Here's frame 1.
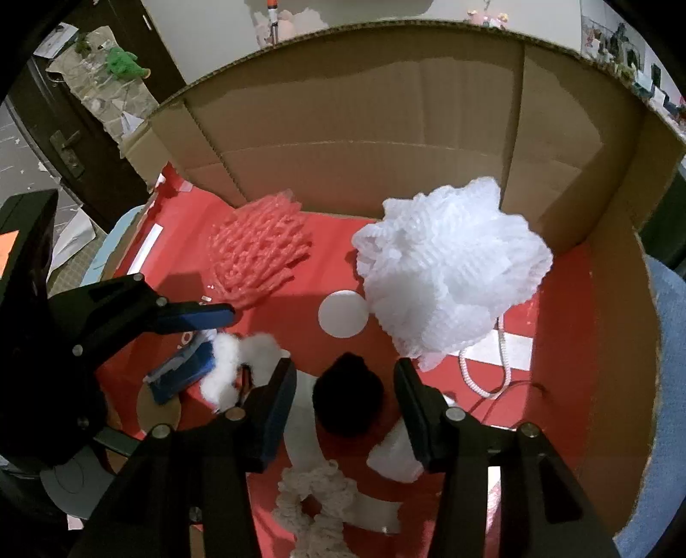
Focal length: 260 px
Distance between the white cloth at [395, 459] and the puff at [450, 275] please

about 8.4 centimetres

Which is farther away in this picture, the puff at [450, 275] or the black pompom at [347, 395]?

the black pompom

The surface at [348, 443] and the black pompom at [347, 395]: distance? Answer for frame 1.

about 3.5 centimetres

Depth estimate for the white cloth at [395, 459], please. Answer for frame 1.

about 10.1 centimetres

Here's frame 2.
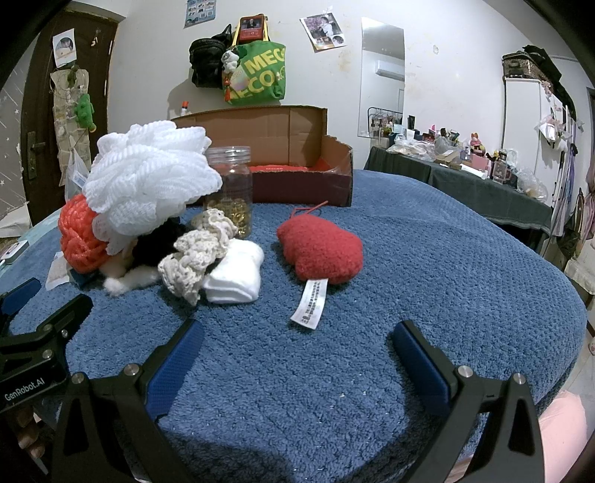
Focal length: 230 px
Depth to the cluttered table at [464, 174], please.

about 71.0 centimetres

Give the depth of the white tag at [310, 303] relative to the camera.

about 11.9 centimetres

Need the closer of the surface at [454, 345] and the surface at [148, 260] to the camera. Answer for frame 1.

the surface at [454, 345]

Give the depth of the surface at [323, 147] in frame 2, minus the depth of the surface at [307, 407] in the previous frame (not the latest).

27.9 centimetres

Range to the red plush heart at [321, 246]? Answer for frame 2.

about 12.9 centimetres

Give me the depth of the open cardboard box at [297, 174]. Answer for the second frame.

about 23.1 centimetres

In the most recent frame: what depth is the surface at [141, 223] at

about 9.8 centimetres

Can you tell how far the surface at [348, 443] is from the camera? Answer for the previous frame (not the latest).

about 12.6 centimetres

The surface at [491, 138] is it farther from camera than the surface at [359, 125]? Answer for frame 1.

no

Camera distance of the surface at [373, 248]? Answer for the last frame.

about 17.9 centimetres

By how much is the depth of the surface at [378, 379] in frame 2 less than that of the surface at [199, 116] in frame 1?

5.7 centimetres

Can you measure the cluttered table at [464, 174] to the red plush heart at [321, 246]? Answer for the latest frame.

about 95.3 centimetres

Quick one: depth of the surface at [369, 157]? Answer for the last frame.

about 126.7 centimetres

